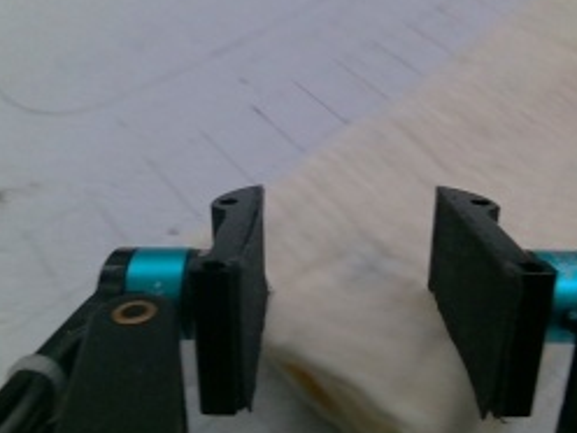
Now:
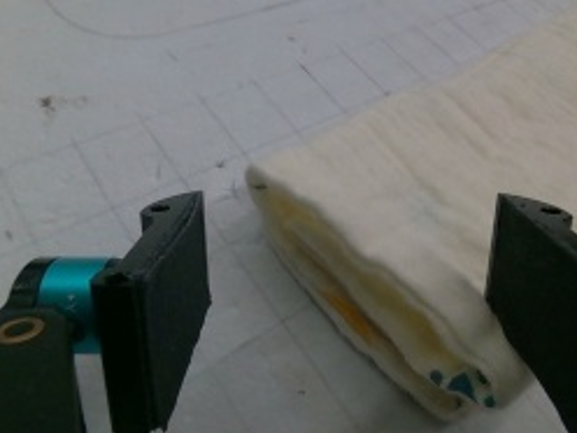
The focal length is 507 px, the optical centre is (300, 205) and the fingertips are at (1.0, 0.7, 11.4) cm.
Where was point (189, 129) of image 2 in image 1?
[140, 198]
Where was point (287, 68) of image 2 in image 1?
[239, 113]
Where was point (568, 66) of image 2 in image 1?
[532, 65]
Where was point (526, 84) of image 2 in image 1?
[485, 96]
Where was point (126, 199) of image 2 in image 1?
[79, 284]
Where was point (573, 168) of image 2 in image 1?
[534, 192]
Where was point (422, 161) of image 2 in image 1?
[367, 211]
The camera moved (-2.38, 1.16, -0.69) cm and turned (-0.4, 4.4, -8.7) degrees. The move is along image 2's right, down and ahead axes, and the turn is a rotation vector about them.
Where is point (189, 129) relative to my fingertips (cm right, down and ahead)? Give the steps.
Same point in image 1: (140, 198)
Lens distortion: small
With the camera's turn undone = (140, 198) rotated by (0.4, -4.4, 8.7) degrees = (99, 166)
Parallax in x = 99 − 189 = -90 px
Pixels from centre = 99 − 300 = -201 px
Depth = (focal length × move right − pixels from centre × move ahead) ÷ parallax = (507 × (-2.38) − (-201) × (-0.69)) ÷ (-90) = (-1206.66 − 138.69) ÷ (-90) = -1345.35 ÷ (-90) = 14.9 cm
Right of the camera = (x − centre x) × depth ÷ focal length = (189 − 300) × 14.9 ÷ 507 = -3.3 cm
Down from the camera = (y − centre y) × depth ÷ focal length = (129 − 205) × 14.9 ÷ 507 = -2.2 cm
Offset = (right, down, depth) − fingertips = (-3.3, -2.2, 14.9) − (1.0, 0.7, 11.4) = (-4.3, -2.9, 3.5) cm
Between the fingers? no
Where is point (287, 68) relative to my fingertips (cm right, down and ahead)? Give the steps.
Same point in image 1: (239, 113)
Lens distortion: small
With the camera's turn undone = (239, 113) rotated by (0.4, -4.4, 8.7) degrees = (214, 97)
Parallax in x = 214 − 287 = -73 px
Pixels from centre = 214 − 300 = -86 px
Depth = (focal length × move right − pixels from centre × move ahead) ÷ parallax = (507 × (-2.38) − (-86) × (-0.69)) ÷ (-73) = (-1206.66 − 59.34) ÷ (-73) = -1266 ÷ (-73) = 17.3 cm
Right of the camera = (x − centre x) × depth ÷ focal length = (287 − 300) × 17.3 ÷ 507 = -0.4 cm
Down from the camera = (y − centre y) × depth ÷ focal length = (68 − 205) × 17.3 ÷ 507 = -4.7 cm
Offset = (right, down, depth) − fingertips = (-0.4, -4.7, 17.3) − (1.0, 0.7, 11.4) = (-1.4, -5.4, 5.9) cm
Between the fingers? no
